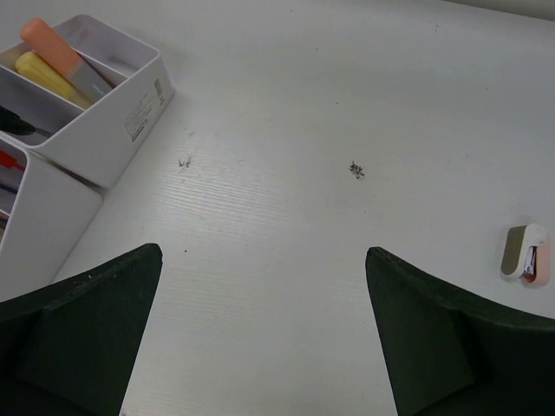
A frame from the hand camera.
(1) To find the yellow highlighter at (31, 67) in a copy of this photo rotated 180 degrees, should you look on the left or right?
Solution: right
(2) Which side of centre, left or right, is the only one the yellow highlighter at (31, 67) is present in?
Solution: left
